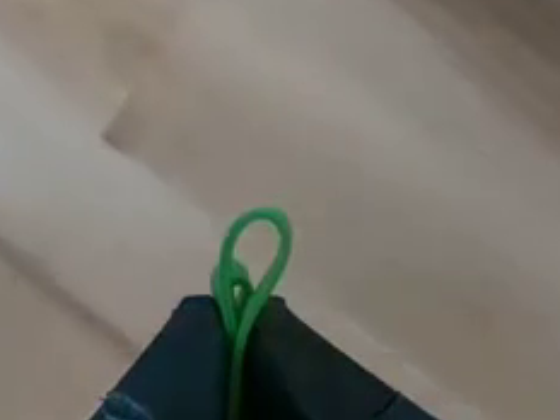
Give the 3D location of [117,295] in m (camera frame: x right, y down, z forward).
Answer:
(-0.043, 0.022, 0.201)

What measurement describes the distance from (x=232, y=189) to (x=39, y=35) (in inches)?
2.85

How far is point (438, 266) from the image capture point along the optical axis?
188 millimetres

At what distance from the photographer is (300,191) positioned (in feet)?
0.641

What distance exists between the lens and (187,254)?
19.9 centimetres

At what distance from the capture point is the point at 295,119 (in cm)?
19.8

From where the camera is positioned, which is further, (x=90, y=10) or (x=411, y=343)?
(x=90, y=10)

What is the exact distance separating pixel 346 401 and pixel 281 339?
0.017 metres

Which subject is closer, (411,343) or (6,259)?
(411,343)

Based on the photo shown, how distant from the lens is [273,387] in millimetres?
83

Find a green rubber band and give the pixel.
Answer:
[249, 266]

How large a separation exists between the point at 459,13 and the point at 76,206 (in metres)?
0.108

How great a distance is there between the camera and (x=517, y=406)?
182mm

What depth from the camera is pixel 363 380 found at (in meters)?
0.081

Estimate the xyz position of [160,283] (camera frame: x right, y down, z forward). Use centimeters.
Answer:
(-3.1, 1.9, 20.0)

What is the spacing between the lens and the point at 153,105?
0.205 meters

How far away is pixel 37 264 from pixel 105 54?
6.0 cm
